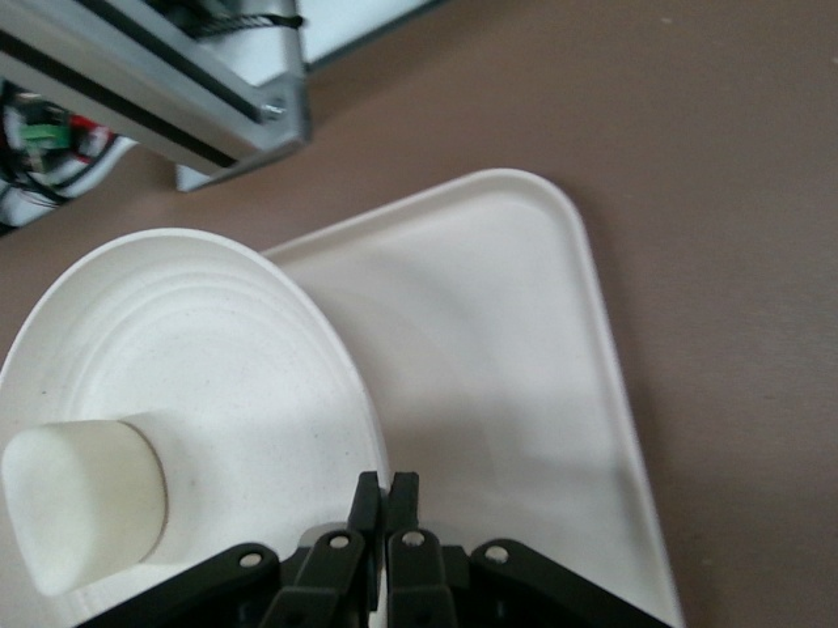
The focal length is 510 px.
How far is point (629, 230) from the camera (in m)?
0.182
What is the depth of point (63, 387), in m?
0.191
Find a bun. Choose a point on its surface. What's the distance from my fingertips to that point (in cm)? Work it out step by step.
Where the fingertips would meet: at (388, 500), depth ≈ 16.4 cm
Bun: at (85, 503), depth ≈ 16.1 cm
Ahead = object depth − fingertip depth = 16.1 − 16.4 = -0.3 cm
Right of the fingertips ≈ -9.7 cm
Down from the fingertips ≈ 0.0 cm
Total distance = √(ahead² + right² + down²) = √((-0.3)² + (-9.7)² + 0.0²) = 9.7 cm
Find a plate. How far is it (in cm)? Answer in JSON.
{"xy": [198, 329], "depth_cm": 18.2}
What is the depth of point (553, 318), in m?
0.186
